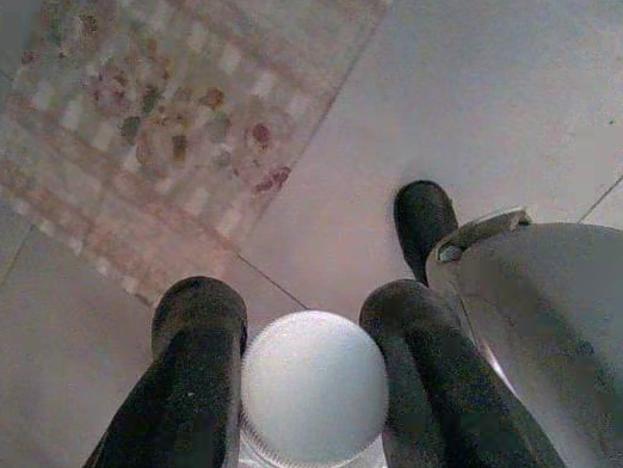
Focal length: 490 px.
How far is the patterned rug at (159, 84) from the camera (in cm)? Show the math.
Physical size ≈ 39.1 cm
Endpoints: (40, 15), (294, 162)
Size in pixels = √((294 - 40)² + (162 - 15)²) = 293 px
Depth = focal length × physical size / size in pixels = 490 × 39.1 / 293 = 65.4 cm
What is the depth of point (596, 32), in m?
0.519
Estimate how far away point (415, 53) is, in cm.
55.9
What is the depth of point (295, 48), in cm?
58.5
